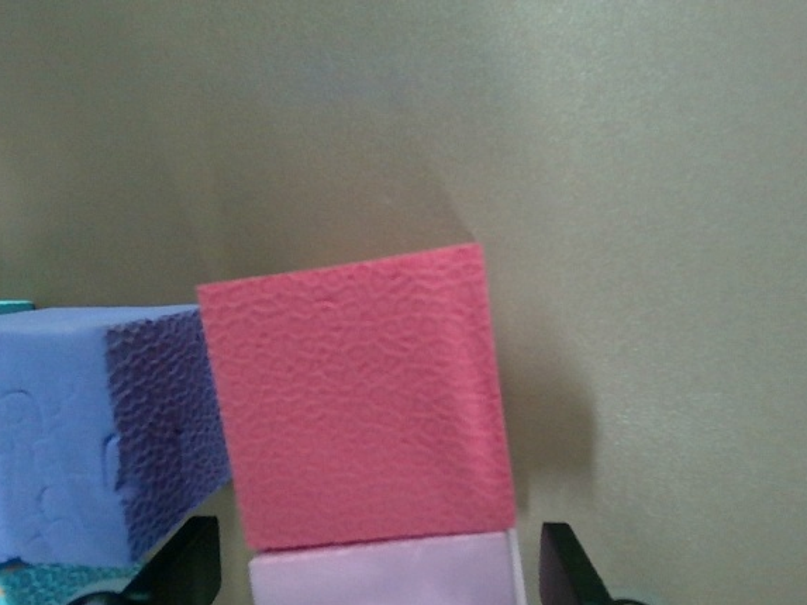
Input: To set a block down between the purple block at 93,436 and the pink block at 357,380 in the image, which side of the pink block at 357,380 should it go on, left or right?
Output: left
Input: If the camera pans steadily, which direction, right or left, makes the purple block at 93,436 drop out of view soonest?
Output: right
